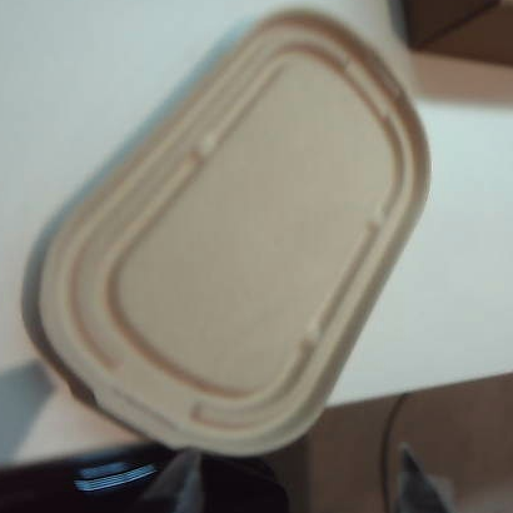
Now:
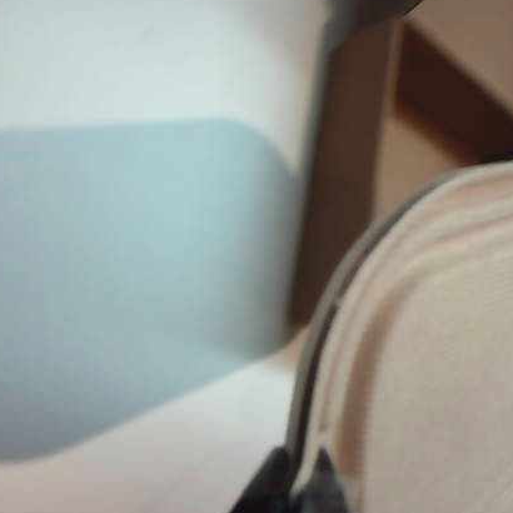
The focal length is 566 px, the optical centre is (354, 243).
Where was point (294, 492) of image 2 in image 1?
on the gripper
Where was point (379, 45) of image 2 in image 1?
out of view
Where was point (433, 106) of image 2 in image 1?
out of view
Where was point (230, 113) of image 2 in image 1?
out of view
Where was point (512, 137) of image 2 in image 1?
out of view
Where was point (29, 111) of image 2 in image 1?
out of view
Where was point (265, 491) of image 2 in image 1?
on the gripper
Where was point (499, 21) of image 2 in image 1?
out of view
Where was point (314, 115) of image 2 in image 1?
out of view
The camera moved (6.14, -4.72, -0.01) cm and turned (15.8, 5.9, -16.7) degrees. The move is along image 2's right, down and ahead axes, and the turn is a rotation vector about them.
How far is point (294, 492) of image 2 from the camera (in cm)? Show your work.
In image 1: it moves with the camera, so can't triangulate
Depth by eye ≈ 8.5 cm
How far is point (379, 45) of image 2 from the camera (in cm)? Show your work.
In image 1: out of view, so can't triangulate
Depth by eye ≈ 36.3 cm
